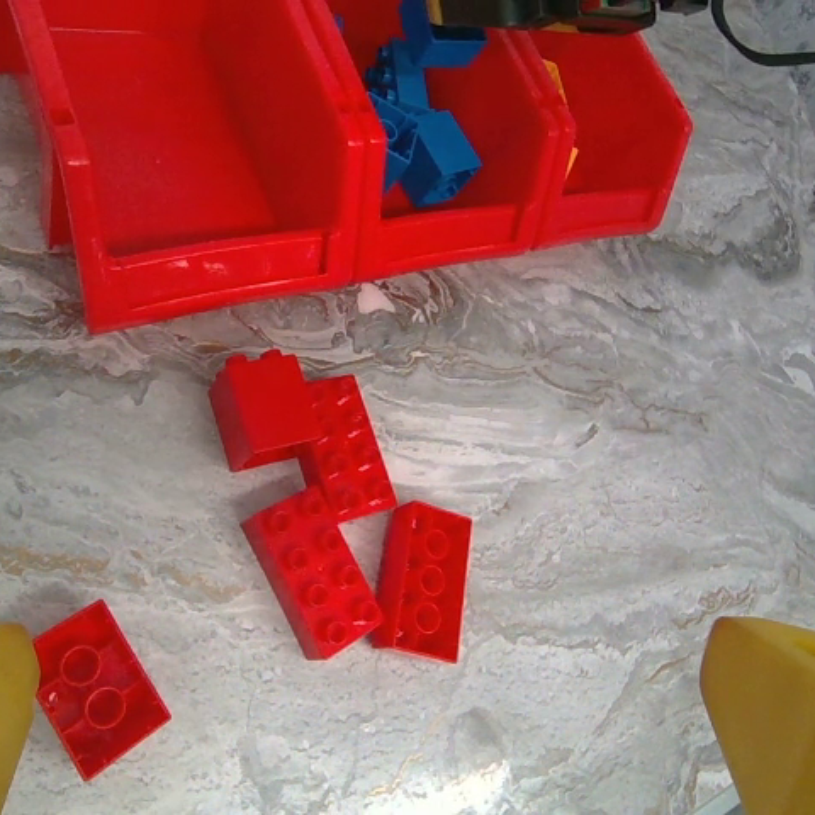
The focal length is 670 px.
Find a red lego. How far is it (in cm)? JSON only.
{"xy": [101, 703], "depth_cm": 22.0}
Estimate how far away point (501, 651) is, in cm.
31.5
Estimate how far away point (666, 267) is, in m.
0.474
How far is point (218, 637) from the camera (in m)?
0.263
